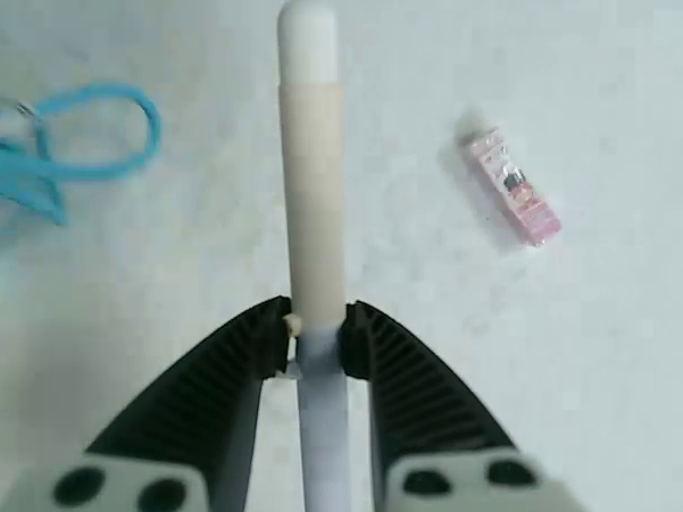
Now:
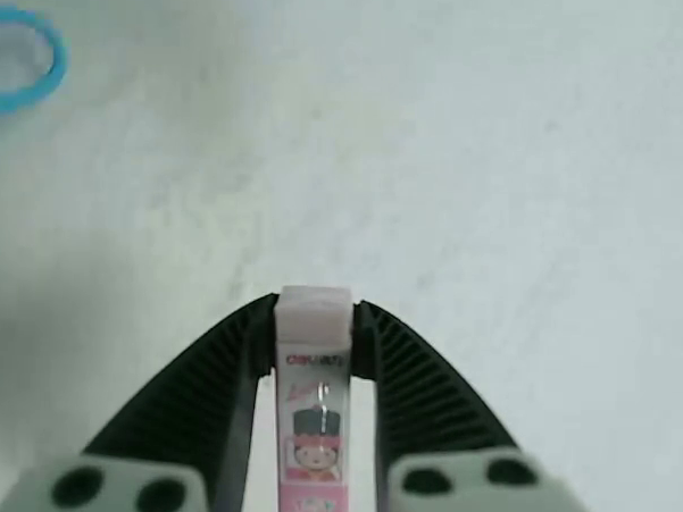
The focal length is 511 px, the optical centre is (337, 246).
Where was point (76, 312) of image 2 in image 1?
[160, 367]
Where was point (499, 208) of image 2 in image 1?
[547, 249]
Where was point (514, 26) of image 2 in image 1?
[546, 88]
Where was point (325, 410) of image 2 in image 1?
hidden
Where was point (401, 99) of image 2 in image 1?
[450, 156]
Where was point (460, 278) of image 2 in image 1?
[516, 317]
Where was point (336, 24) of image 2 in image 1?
[390, 96]
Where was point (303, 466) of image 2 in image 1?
hidden
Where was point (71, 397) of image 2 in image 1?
hidden
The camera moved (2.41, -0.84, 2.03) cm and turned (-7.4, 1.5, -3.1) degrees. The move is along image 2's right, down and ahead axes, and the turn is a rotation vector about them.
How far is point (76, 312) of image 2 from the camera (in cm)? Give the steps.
Match in image 1: (160, 367)
Lens distortion: small
With the camera's turn undone = (160, 367) rotated by (7.4, -1.5, 3.1) degrees = (144, 290)
Disparity in x = 144 - 76 = 68 px
Pixels from centre = 144 - 337 = -193 px
Depth = (focal length * move right - pixels from centre * move ahead) / disparity = (511 * 2.41 - (-193) * 2.03) / 68 = (1231.51 - (-391.79)) / 68 = 1623.3 / 68 = 23.9 cm
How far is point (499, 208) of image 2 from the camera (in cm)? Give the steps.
Match in image 1: (547, 249)
Lens distortion: small
With the camera's turn undone = (547, 249) rotated by (7.4, -1.5, 3.1) degrees = (534, 194)
Disparity in x = 534 - 499 = 35 px
Pixels from centre = 534 - 337 = 197 px
Depth = (focal length * move right - pixels from centre * move ahead) / disparity = (511 * 2.41 - 197 * 2.03) / 35 = (1231.51 - 399.91) / 35 = 831.6 / 35 = 23.8 cm
